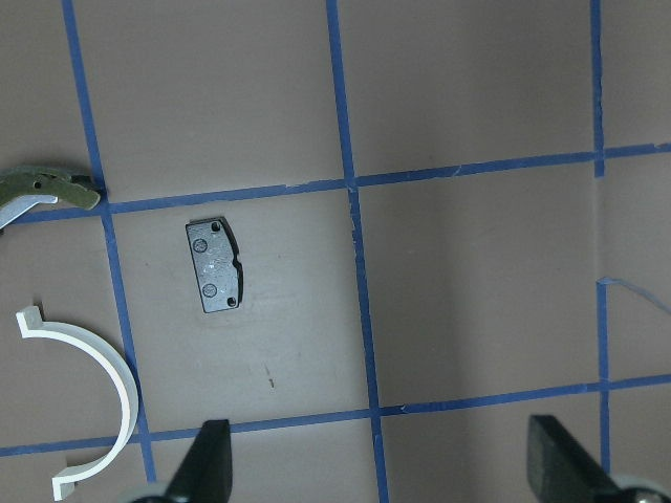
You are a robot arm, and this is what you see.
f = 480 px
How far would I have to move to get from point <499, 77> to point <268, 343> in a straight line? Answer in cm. ~34.2 cm.
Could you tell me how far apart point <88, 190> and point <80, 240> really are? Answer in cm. ~5.9 cm.
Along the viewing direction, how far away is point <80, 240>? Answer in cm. ~47.1 cm.
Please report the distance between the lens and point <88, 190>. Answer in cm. ~44.1 cm.
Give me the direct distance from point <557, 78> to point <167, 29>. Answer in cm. ~36.6 cm.
